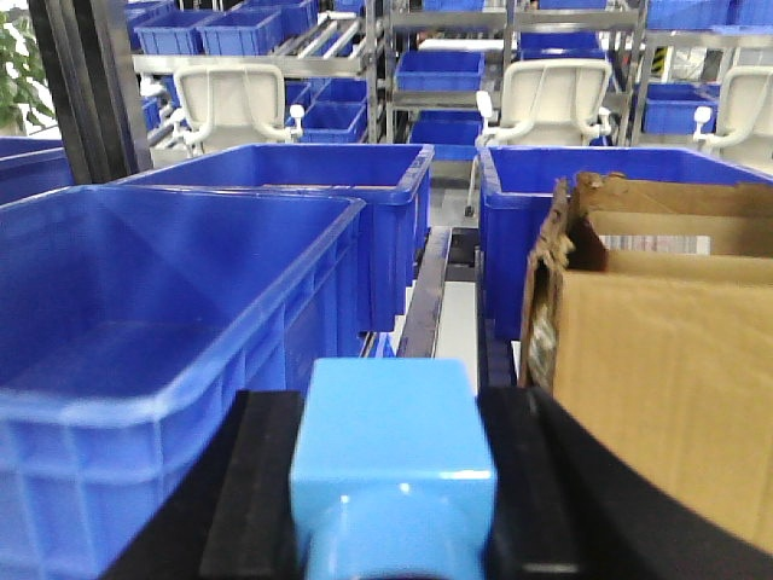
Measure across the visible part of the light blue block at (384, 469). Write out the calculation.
Actual size ≈ 2.9 cm
Edges: (291, 469), (494, 469)
Size in the image = 494 − 291 = 203 px
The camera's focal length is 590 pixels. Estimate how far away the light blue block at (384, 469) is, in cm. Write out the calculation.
Distance from the camera = focal length × actual size / size in the image = 590 × 2.9 / 203 = 8.4 cm
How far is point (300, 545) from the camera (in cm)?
8.5
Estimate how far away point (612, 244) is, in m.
0.569
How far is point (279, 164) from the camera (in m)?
1.070
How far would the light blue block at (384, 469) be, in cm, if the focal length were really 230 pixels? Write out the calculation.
Distance from the camera = focal length × actual size / size in the image = 230 × 2.9 / 203 = 3.3 cm
